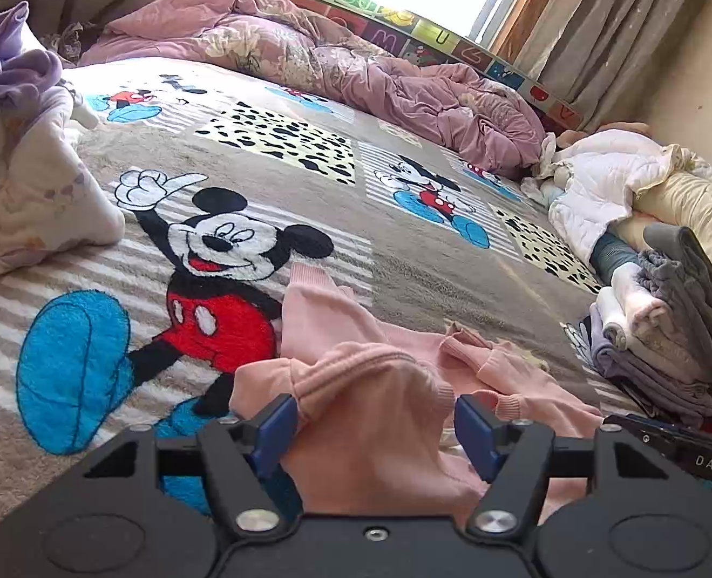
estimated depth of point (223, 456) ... 7.9 cm
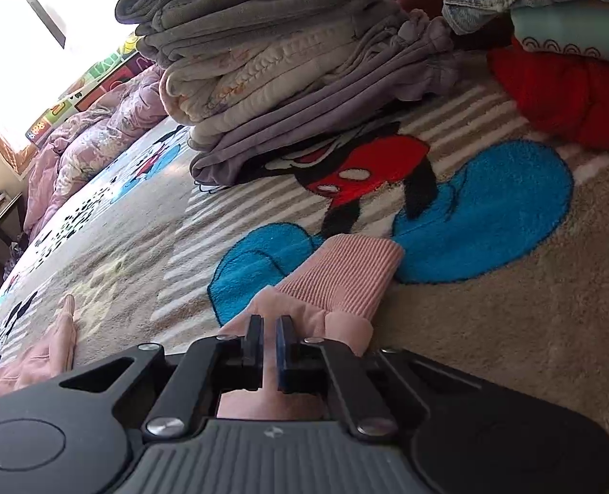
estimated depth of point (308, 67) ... 28.1 cm
